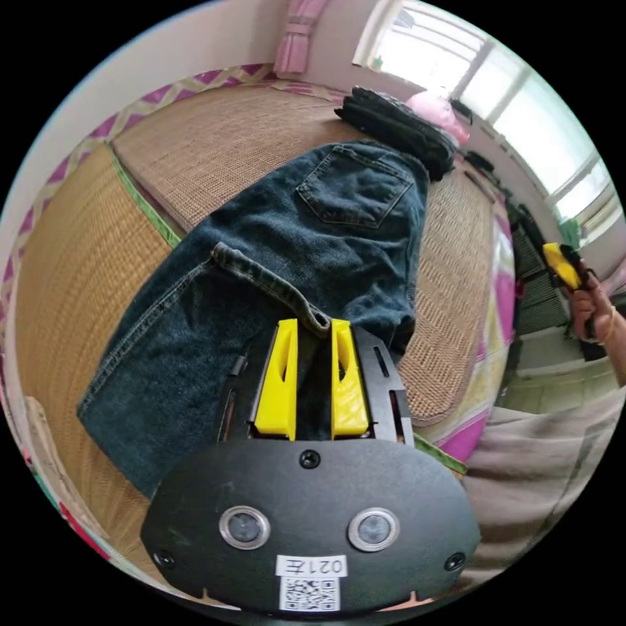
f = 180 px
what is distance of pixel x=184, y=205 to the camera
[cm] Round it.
Looks like 25 cm.
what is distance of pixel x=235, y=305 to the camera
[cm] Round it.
Looks like 21 cm.
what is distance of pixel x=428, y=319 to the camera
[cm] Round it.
Looks like 28 cm.
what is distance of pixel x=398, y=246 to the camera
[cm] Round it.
Looks like 27 cm.
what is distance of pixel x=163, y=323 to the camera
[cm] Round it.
Looks like 18 cm.
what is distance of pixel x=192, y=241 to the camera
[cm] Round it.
Looks like 22 cm.
